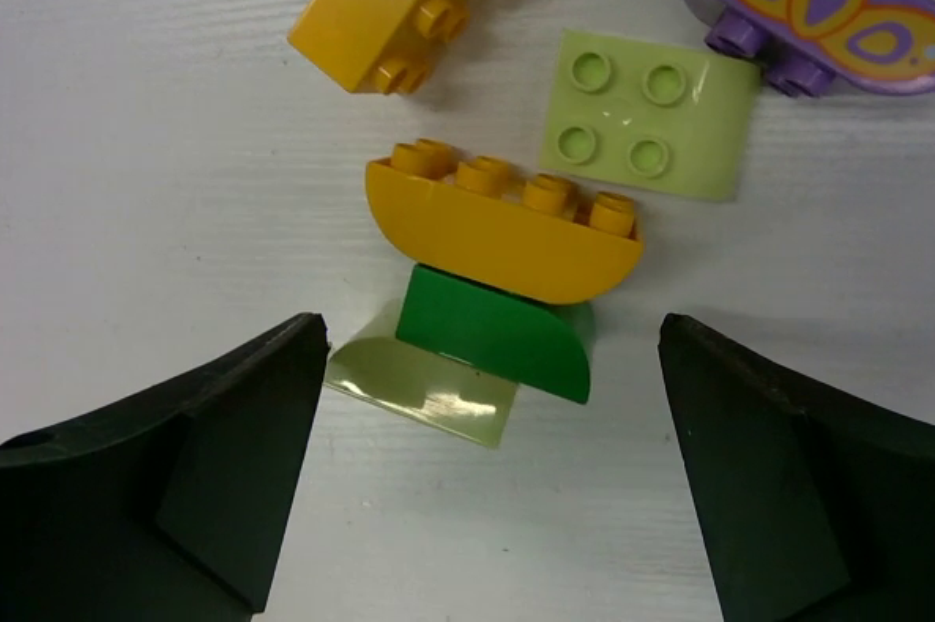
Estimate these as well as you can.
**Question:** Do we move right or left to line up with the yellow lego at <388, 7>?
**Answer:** left

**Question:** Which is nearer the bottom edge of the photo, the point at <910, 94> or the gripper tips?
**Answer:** the gripper tips

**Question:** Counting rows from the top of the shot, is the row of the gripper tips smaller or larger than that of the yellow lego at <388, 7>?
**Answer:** larger

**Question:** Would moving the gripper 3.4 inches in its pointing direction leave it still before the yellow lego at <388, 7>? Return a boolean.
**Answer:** false

